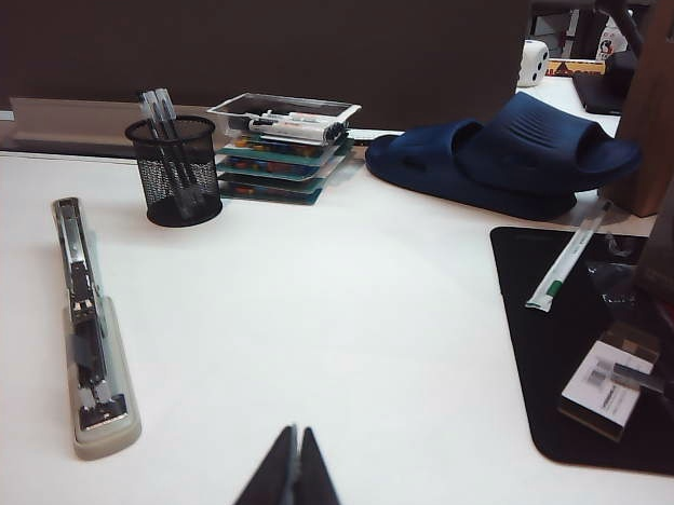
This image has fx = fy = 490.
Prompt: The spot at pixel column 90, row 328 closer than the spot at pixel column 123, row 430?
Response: no

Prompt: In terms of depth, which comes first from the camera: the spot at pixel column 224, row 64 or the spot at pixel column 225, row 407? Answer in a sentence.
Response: In the comparison between the spot at pixel column 224, row 64 and the spot at pixel column 225, row 407, the closer to the camera is the spot at pixel column 225, row 407.

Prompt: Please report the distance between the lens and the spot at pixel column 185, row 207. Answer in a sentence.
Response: Looking through the camera, the spot at pixel column 185, row 207 is about 0.536 metres away.

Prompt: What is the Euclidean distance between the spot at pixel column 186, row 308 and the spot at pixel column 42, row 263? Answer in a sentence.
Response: The 3D distance between the spot at pixel column 186, row 308 and the spot at pixel column 42, row 263 comes to 0.169 metres.

